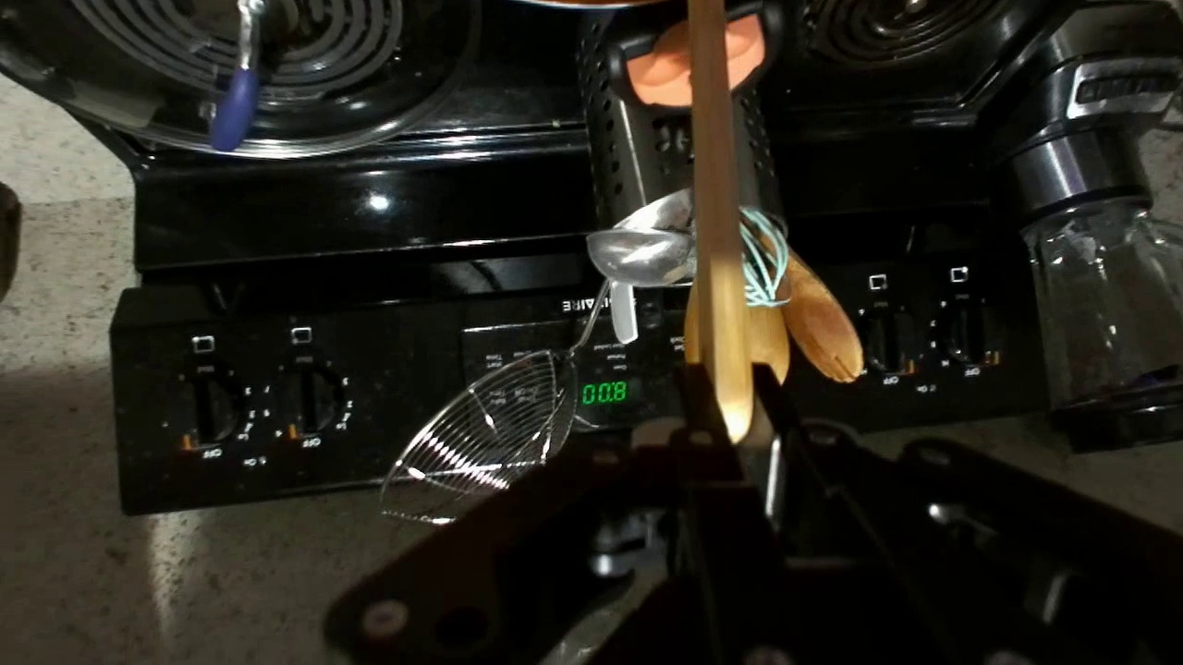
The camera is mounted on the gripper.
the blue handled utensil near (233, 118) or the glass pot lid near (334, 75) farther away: The glass pot lid
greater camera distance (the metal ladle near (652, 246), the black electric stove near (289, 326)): The black electric stove
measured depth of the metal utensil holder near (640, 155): 409mm
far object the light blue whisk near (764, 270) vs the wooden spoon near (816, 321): The wooden spoon
